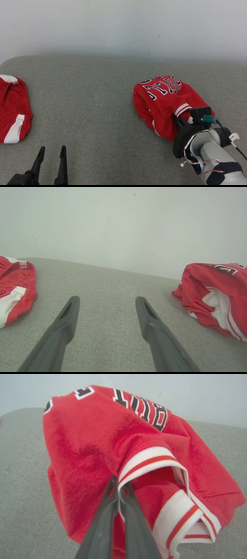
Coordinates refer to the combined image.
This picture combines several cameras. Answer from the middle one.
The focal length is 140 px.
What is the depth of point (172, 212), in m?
0.551
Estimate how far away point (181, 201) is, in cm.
53.0
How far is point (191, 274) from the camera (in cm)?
28.5
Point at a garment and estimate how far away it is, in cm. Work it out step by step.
Pixel: (221, 293)
Edge pixels: (215, 328), (246, 267)
Size in pixels = √((246 − 215)² + (328 − 267)²) = 68 px
True size ≈ 12.7 cm
Depth = focal length × true size ÷ size in pixels = 140 × 12.7 ÷ 68 = 26.1 cm
